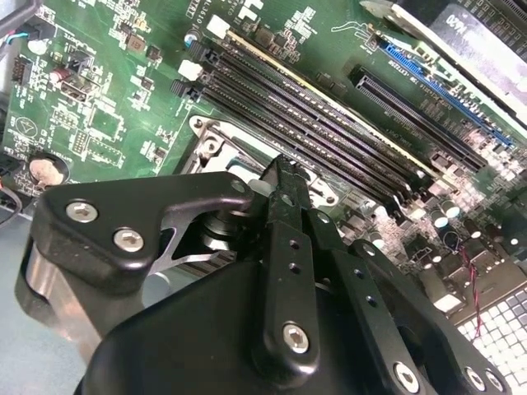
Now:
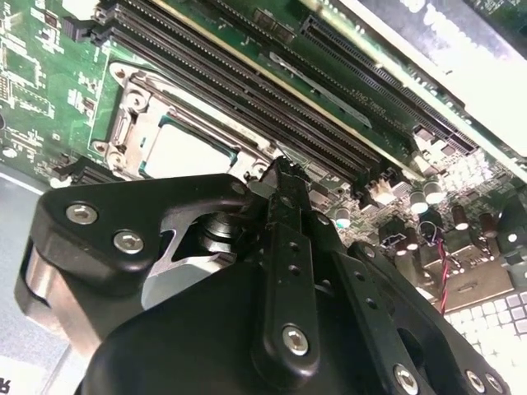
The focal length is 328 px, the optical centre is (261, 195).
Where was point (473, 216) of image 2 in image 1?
[480, 228]
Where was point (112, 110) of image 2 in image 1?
[180, 157]
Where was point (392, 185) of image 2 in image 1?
[424, 201]
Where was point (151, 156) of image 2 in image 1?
hidden
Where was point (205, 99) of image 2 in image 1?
[268, 143]
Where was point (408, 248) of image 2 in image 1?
[433, 260]
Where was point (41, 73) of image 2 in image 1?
[122, 128]
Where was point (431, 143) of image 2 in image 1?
[446, 168]
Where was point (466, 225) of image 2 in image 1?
[479, 233]
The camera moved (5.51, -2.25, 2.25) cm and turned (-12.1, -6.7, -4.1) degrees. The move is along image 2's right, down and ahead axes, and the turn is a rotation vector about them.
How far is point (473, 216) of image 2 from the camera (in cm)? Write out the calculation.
Same point in image 1: (480, 228)
Lens distortion: small
Corrected for the turn = (480, 228) rotated by (12.1, 6.7, 4.1) degrees = (539, 177)
Parallax in x = 539 - 473 = 66 px
Pixels from centre = 539 - 261 = 278 px
Depth = (focal length · move right - pixels from centre · move ahead) / parallax = (328 · 5.51 - 278 · 2.25) / 66 = (1807.28 - 625.5) / 66 = 1181.78 / 66 = 17.9 cm
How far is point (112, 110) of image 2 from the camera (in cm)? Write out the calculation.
Same point in image 1: (180, 157)
Lens distortion: small
Corrected for the turn = (180, 157) rotated by (12.1, 6.7, 4.1) degrees = (222, 81)
Parallax in x = 222 - 112 = 110 px
Pixels from centre = 222 - 261 = -39 px
Depth = (focal length · move right - pixels from centre · move ahead) / parallax = (328 · 5.51 - (-39) · 2.25) / 110 = (1807.28 - (-87.75)) / 110 = 1895.03 / 110 = 17.2 cm
